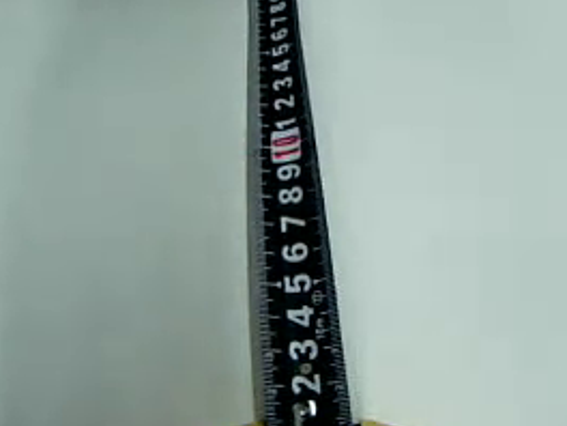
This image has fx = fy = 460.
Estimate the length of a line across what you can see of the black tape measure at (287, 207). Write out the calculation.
Physical size: about 2.4 cm
Edge pixels: (251, 212), (324, 202)
Size in pixels = sqrt((324 - 251)^2 + (212 - 202)^2) = 74 px
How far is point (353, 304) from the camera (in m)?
0.14
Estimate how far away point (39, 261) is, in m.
0.15
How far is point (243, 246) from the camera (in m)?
0.15
